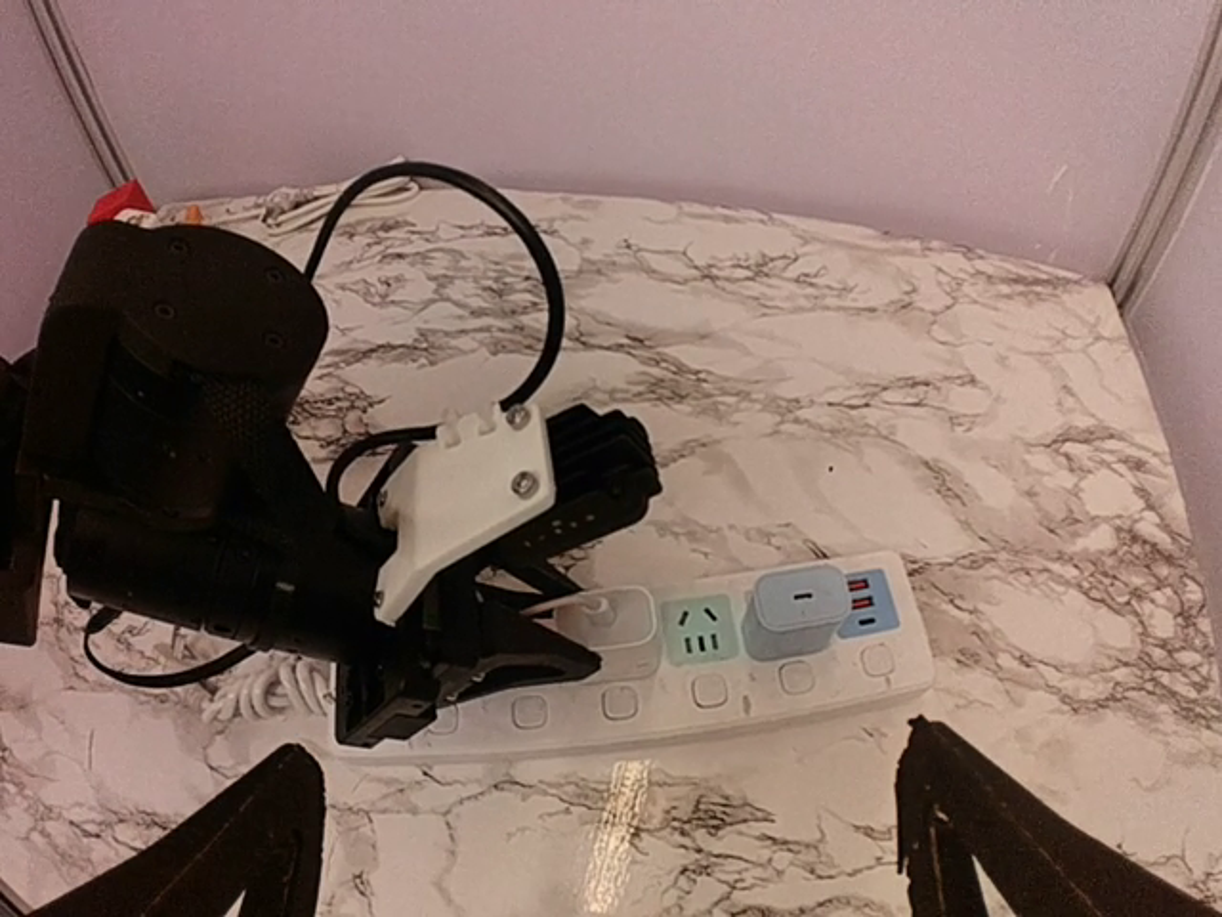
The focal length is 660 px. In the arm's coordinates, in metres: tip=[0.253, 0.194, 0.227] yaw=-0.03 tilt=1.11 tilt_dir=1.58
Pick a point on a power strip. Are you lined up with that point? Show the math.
Power strip: pixel (808, 640)
Going straight down, the gripper lands at: (635, 855)
Error right in the image ≈ 0.080 m
Error up in the image ≈ 0.085 m
Image right, in the arm's axes = (cos(yaw), sin(yaw)) = (cos(-0.03), sin(-0.03)) = (1.000, -0.030)
Image up, in the arm's axes = (-sin(yaw), cos(yaw)) = (0.030, 1.000)
Move = error right × image right + error up × image up = 0.080 × (1.000, -0.030) + 0.085 × (0.030, 1.000) = (0.083, 0.083) m
New position = tip + move = (0.253, 0.194) + (0.083, 0.083) = (0.336, 0.277) m
Length of the move = √(0.083² + 0.083²) = 0.117 m
Lined up (within 0.02 m)? 0.117 ≥ 0.02, so no
